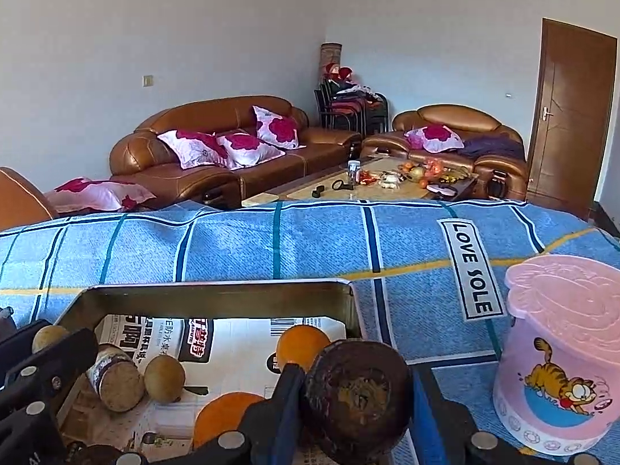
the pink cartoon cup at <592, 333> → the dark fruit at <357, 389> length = 11.1 centimetres
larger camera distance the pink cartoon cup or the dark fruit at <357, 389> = the pink cartoon cup
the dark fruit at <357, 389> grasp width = 3.4 centimetres
